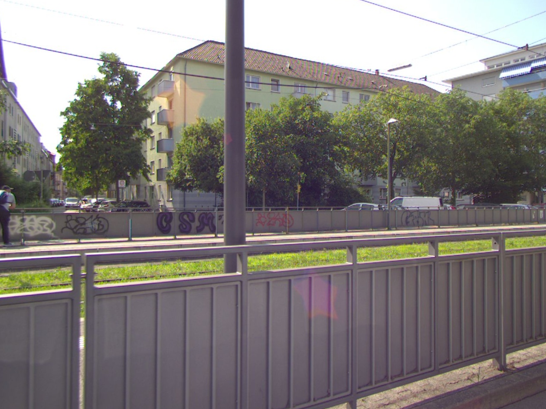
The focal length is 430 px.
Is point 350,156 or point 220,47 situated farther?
point 350,156

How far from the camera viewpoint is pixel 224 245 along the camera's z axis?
11910mm

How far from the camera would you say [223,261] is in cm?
1005

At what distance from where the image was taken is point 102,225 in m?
12.5

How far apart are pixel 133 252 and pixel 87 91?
33.2 metres

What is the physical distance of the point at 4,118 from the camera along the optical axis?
53654 mm

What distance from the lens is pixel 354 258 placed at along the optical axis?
413 inches

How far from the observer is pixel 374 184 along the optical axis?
53.2 m

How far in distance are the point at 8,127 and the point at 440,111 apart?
2124 inches

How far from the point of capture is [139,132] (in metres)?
45.5

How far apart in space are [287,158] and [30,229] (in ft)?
47.6

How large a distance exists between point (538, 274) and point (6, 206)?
1205 cm

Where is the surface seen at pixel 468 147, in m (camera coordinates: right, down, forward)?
(16.99, -4.82, 37.45)

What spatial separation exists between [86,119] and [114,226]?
2994cm

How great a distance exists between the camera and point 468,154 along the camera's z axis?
40.3 meters

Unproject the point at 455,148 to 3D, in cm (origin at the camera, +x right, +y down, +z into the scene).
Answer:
(1531, -454, 3606)

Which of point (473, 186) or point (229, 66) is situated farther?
point (473, 186)

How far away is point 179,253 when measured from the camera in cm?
1125

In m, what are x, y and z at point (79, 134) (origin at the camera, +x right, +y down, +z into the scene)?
(-19.23, -6.72, 41.91)

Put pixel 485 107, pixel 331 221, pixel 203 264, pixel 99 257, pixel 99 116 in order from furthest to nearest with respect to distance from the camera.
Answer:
pixel 485 107, pixel 99 116, pixel 331 221, pixel 99 257, pixel 203 264

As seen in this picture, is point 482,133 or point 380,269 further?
point 482,133

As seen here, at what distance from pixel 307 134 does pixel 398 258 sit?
21087 millimetres

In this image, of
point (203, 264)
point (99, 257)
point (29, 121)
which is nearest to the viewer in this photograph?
point (203, 264)
